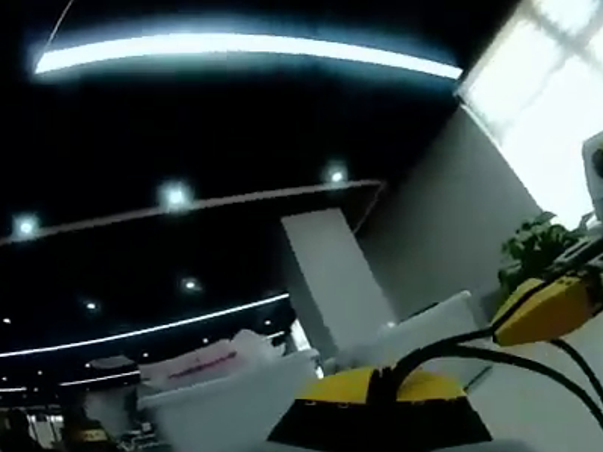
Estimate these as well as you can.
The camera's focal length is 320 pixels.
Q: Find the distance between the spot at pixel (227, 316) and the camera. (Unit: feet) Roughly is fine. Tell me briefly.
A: 17 ft or so.
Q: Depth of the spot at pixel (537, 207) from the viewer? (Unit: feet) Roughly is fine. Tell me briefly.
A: Looks like 7 ft.
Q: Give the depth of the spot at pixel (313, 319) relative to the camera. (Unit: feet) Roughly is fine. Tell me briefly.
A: About 10 ft from the camera.
